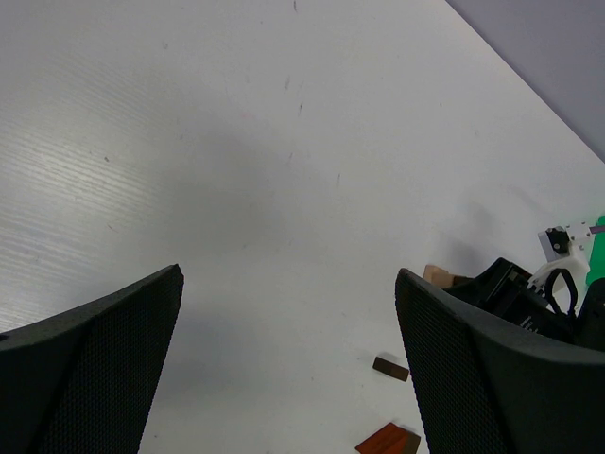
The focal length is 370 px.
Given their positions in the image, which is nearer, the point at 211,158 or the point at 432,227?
the point at 211,158

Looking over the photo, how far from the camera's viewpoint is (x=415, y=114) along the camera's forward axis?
18.96 inches

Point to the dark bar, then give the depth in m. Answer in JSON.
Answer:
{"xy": [390, 368], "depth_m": 0.450}

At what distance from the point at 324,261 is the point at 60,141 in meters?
0.268

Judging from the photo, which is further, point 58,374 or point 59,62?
point 59,62

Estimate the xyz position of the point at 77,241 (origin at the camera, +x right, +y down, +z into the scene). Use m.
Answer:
(-0.179, 0.010, 0.293)

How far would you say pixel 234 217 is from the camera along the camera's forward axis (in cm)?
35.8

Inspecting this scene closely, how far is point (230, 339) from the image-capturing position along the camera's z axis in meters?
0.354

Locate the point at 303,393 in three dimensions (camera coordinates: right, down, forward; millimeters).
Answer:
(3, 175, 393)

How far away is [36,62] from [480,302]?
46.6 centimetres

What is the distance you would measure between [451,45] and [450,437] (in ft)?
1.829

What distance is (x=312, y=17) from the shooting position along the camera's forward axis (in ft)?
1.333

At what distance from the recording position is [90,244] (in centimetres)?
29.7

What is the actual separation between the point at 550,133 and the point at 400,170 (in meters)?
0.377

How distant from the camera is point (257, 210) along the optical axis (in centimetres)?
37.0

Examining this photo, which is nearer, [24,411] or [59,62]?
[24,411]

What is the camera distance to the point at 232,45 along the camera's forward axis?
360 millimetres

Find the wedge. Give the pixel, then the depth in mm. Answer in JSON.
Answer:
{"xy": [388, 440], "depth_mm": 425}

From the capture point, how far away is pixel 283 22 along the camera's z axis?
1.274ft
